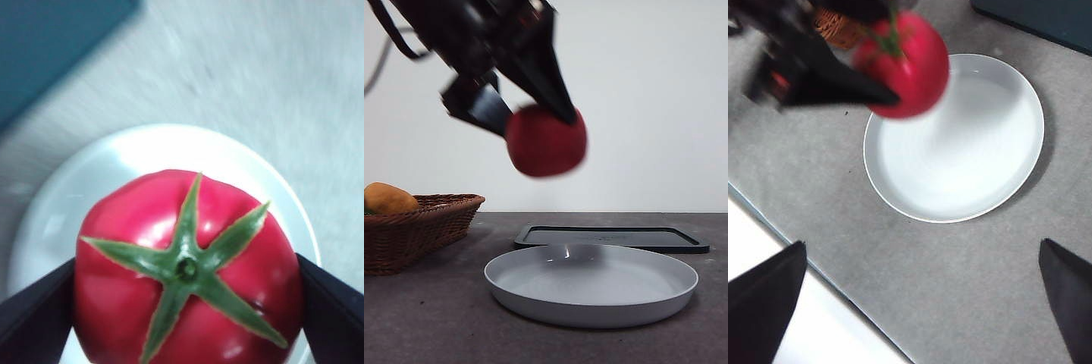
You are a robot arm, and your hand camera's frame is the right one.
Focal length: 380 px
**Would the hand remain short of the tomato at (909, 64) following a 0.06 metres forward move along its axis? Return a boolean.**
true

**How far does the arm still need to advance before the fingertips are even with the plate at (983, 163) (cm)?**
Roughly 24.0 centimetres.

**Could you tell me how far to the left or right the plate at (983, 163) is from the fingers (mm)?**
59 millimetres right.

